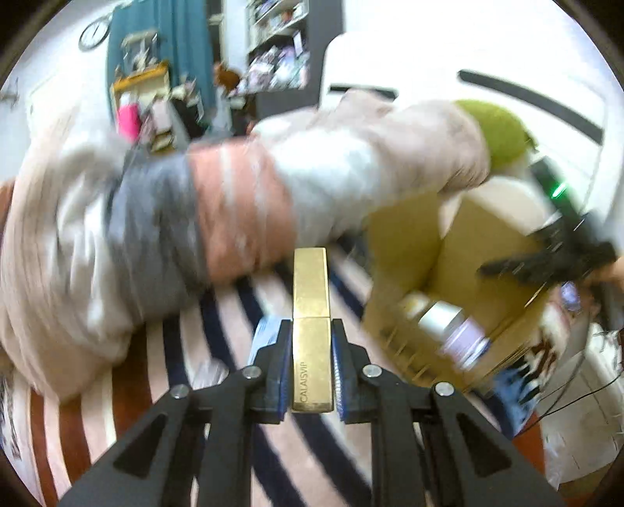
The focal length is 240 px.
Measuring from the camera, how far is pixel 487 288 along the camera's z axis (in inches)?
10.24

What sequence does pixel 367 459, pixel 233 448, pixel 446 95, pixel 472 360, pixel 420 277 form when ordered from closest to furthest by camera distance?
pixel 233 448 → pixel 367 459 → pixel 472 360 → pixel 420 277 → pixel 446 95

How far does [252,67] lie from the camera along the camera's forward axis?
109.8 cm

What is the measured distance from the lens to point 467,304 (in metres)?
0.298

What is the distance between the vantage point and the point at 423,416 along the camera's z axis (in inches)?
2.44

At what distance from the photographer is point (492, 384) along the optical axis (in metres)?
0.232

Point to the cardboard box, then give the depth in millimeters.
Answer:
(421, 250), 288 millimeters

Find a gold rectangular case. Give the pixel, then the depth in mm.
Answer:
[311, 308], 119 mm

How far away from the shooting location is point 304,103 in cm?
123.0

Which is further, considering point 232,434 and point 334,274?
point 334,274

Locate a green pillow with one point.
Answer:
[503, 133]

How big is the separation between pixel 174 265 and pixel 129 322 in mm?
105

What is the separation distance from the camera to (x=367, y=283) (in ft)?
1.278

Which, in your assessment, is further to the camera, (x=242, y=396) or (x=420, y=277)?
(x=420, y=277)

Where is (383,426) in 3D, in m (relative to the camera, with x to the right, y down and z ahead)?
(0.019, 0.044, 0.052)

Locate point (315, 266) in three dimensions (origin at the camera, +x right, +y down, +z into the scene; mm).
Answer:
(2, 2, 130)

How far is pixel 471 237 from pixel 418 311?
0.129 metres

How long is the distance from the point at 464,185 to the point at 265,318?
1.737 feet

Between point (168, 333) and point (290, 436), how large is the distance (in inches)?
9.38

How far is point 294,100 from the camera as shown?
1192mm
